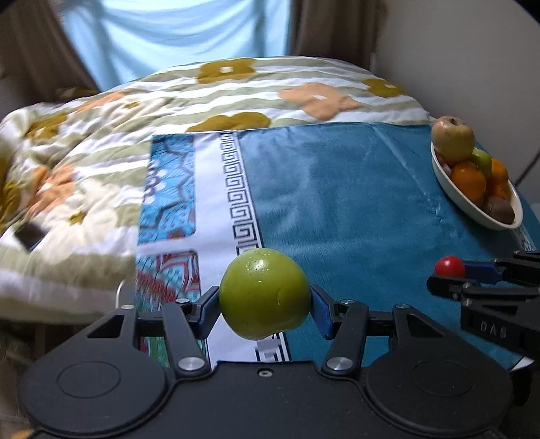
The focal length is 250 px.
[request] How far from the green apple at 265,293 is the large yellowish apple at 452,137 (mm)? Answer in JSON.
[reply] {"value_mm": 338}
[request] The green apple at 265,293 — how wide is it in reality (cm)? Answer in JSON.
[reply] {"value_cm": 4.8}
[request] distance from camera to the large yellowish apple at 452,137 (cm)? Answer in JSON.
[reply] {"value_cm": 26.0}
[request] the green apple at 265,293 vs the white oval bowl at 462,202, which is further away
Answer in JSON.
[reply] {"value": "white oval bowl"}
